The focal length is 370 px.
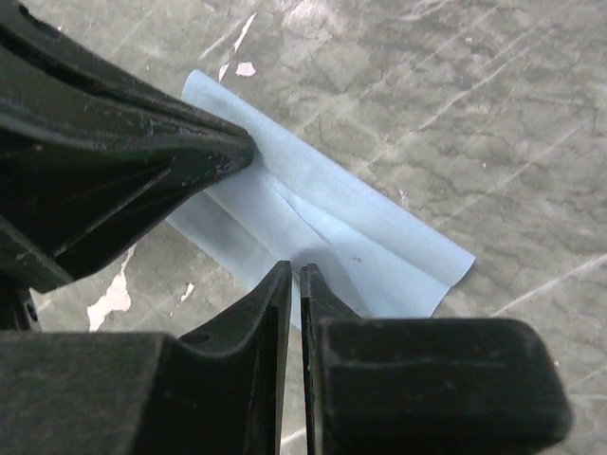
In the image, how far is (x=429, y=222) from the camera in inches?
5.60

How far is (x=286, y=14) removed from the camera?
0.502 feet

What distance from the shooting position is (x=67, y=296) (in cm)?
19.1

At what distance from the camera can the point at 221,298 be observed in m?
0.167

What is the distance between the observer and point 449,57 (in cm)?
13.7

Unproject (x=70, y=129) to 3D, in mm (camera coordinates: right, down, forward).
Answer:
(-50, -20, 77)

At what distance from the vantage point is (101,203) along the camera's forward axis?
111 mm

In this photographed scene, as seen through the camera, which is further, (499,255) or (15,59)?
(499,255)

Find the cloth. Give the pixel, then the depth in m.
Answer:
[332,227], 0.150 m

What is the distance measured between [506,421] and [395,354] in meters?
0.012

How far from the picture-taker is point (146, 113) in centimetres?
10.6

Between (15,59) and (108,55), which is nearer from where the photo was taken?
(15,59)

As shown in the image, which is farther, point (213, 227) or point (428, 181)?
point (213, 227)

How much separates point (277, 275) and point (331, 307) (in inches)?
1.27

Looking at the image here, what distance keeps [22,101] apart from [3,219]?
3.1 centimetres

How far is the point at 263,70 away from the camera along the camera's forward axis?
15.7 cm

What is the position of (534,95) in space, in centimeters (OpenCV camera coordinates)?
(7.9, -4.6, 13.0)

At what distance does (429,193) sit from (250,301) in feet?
0.261
